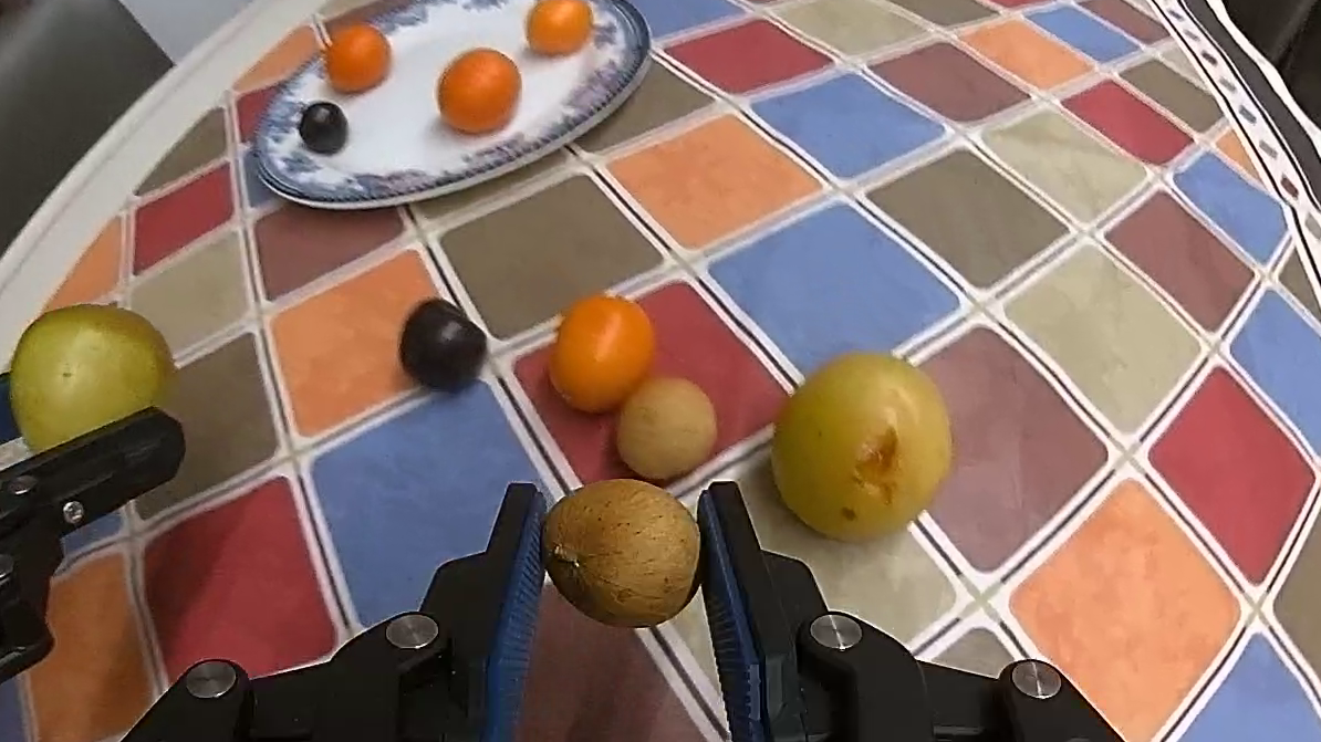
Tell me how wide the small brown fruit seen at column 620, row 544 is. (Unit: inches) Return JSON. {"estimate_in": 1.0}
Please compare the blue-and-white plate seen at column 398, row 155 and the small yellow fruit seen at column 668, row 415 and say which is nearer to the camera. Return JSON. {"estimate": "small yellow fruit"}
